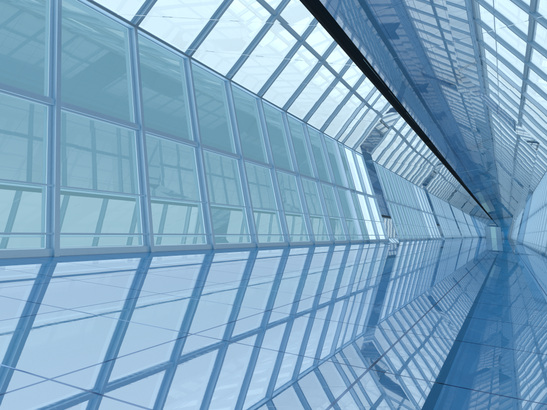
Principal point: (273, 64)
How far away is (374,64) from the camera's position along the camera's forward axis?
8669mm

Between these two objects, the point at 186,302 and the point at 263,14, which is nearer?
the point at 186,302

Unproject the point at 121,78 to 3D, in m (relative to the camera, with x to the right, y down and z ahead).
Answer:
(-17.12, 1.64, 50.96)

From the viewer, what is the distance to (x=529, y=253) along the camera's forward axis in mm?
17407

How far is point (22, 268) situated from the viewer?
4821mm

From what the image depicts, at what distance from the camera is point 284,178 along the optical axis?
1390 inches

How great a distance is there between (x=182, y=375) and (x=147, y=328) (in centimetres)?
85

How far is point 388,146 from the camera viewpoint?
19.1 m

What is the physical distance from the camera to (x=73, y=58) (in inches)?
2108

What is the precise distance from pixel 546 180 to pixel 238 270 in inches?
653

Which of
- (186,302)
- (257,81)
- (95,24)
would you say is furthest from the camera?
(95,24)

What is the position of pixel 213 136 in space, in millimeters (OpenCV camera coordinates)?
(-5501, 6677, 41770)

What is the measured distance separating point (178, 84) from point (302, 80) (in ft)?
125

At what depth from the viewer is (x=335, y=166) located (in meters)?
38.3

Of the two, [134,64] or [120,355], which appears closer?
[120,355]

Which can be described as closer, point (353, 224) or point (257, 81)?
point (257, 81)

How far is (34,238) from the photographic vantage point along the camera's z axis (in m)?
47.3

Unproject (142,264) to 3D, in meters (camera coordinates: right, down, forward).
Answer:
(-1.71, 2.61, 5.88)

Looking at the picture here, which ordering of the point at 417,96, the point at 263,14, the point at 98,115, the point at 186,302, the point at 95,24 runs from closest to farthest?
the point at 186,302, the point at 263,14, the point at 98,115, the point at 417,96, the point at 95,24

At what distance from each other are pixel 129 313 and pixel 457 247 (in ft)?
69.5

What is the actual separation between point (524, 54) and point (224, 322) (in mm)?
8384

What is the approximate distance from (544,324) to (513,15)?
16.9ft

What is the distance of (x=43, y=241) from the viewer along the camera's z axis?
1849 inches
